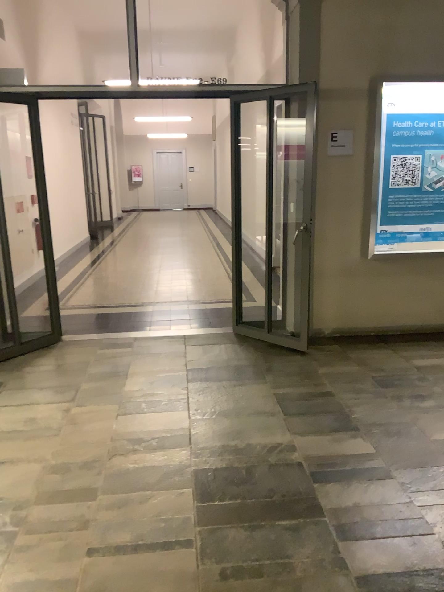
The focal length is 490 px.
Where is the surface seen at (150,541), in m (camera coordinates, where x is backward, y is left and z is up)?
(-2.06, 0.29, -1.05)

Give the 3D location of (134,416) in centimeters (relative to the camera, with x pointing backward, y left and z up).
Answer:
(-310, 55, -79)

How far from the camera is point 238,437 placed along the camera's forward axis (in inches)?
112

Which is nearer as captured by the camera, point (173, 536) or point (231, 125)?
point (173, 536)

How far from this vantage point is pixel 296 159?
3.82 m

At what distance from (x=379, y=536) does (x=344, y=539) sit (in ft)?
0.50

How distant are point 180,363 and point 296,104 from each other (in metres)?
2.19

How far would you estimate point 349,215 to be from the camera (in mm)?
4258

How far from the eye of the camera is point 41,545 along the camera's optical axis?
2.04 metres

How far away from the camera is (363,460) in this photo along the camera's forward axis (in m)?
2.61

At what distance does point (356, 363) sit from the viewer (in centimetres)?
396

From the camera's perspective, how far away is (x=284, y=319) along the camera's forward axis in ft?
14.1

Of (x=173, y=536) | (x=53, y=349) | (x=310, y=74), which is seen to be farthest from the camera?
(x=53, y=349)

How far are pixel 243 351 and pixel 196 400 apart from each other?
3.13 feet

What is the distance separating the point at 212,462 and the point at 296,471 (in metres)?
0.44

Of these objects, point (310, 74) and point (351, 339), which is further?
point (351, 339)

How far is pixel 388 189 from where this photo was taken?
4.28 metres

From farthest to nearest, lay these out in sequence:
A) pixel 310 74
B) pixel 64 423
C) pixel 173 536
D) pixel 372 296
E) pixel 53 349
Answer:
pixel 372 296 > pixel 53 349 > pixel 310 74 > pixel 64 423 > pixel 173 536

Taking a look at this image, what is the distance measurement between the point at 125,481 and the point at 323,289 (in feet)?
8.68

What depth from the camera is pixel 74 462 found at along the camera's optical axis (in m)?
2.61

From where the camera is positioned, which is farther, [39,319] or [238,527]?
[39,319]

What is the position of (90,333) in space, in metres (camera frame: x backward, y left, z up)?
(-4.60, 1.22, -0.40)

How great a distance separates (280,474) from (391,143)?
3020mm
